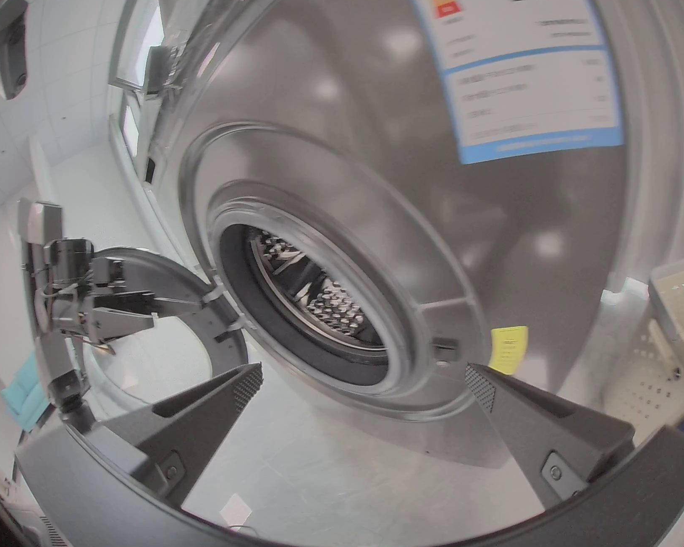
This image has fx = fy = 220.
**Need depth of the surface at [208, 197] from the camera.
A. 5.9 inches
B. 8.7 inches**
B. 8.7 inches

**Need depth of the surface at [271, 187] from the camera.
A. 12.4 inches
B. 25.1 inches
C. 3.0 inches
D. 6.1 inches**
D. 6.1 inches

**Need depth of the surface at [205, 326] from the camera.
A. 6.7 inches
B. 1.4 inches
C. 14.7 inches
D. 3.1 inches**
C. 14.7 inches

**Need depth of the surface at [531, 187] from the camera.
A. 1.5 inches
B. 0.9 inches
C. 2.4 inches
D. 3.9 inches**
C. 2.4 inches

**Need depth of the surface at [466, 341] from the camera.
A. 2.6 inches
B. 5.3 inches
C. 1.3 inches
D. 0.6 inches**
B. 5.3 inches

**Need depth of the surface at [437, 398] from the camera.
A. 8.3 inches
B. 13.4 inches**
A. 8.3 inches

